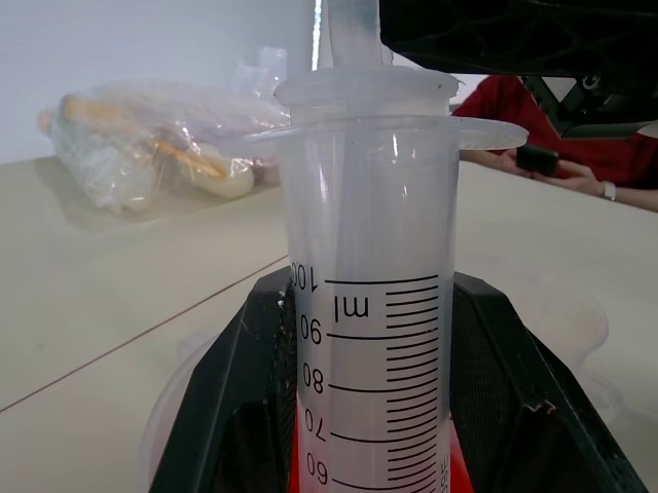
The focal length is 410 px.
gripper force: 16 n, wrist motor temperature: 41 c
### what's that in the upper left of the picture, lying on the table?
a clear plastic bag with stuff in it

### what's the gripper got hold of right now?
a clear plastic syringe

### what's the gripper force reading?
16 n

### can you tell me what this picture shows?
a close-up of black gripper fingers around a big plastic syringe with upside-down ml markings, over a pale table with a plastic bag and a person in red behind it.

### Measure how far the syringe @ (x=370, y=309) and the spot at pixel (x=25, y=388) are from each other. Answer in a sentence.
The segment joining the syringe @ (x=370, y=309) and the spot at pixel (x=25, y=388) has a length of 224 mm.

